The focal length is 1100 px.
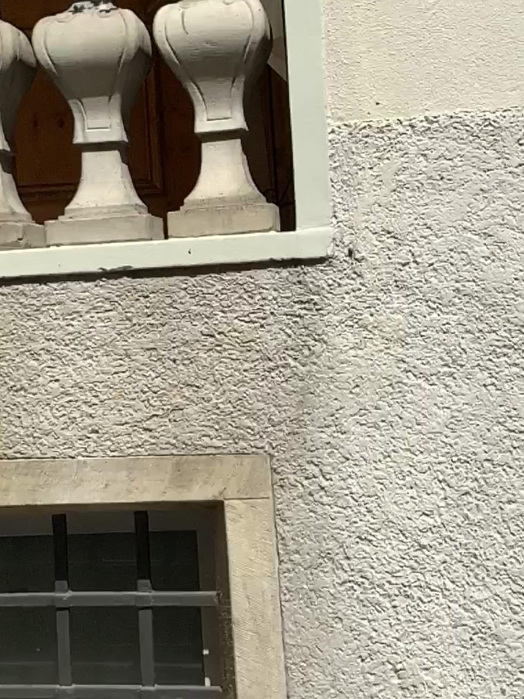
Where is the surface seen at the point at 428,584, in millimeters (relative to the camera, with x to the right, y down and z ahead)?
(338, 477, 2307)

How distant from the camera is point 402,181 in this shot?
89.8 inches

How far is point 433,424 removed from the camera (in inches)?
90.4

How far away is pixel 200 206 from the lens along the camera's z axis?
8.02ft

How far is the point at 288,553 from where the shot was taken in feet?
7.68

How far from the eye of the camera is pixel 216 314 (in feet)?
7.70

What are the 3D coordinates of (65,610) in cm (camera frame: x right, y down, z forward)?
(-46, 61, 260)

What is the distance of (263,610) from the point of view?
92.3 inches

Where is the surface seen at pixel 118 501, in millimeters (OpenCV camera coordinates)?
(-309, 325, 2384)

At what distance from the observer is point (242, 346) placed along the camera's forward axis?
7.68 ft

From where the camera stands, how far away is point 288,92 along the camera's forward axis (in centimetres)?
231

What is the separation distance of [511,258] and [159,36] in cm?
88

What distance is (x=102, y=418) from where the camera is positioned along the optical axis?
7.82 ft
